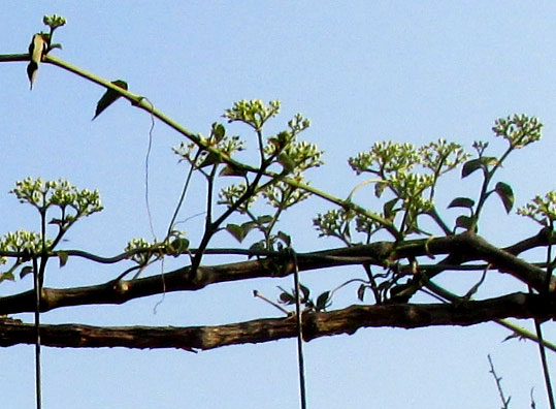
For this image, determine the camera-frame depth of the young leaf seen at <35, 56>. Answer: 1.43 meters.
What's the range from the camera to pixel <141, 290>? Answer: 1.59 meters.
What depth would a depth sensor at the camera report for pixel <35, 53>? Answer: 1.43 meters.
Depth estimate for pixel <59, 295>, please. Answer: 1.59 meters.
